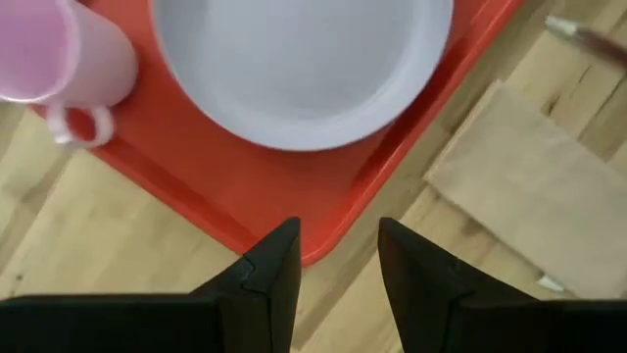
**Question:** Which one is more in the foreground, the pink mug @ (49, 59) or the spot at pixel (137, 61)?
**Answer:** the pink mug @ (49, 59)

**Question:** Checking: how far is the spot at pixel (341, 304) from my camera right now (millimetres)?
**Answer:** around 340 mm

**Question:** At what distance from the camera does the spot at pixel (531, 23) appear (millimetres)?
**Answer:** around 300 mm

